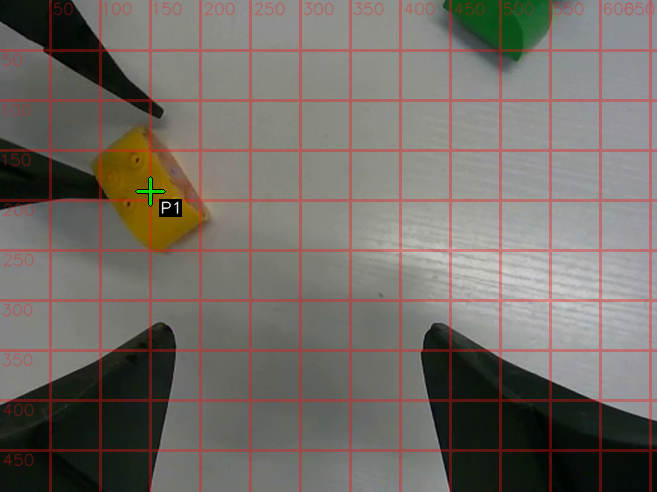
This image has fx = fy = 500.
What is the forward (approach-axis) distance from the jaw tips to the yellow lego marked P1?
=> 108 millimeters.
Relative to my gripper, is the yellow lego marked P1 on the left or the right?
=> Left.
